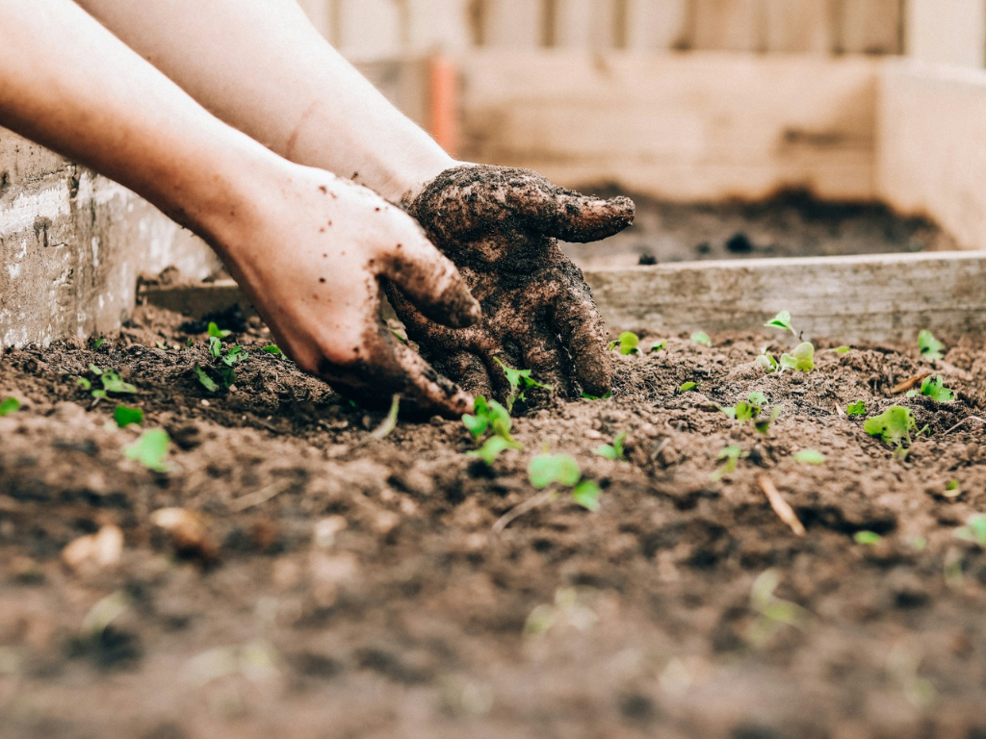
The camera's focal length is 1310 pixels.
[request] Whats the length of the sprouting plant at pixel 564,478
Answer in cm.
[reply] 4.5 centimeters
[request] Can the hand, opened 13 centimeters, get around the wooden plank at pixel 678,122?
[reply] no
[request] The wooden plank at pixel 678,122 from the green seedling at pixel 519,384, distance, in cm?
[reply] 116.5 centimeters
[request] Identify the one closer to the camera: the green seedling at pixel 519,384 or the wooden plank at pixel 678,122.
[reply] the green seedling
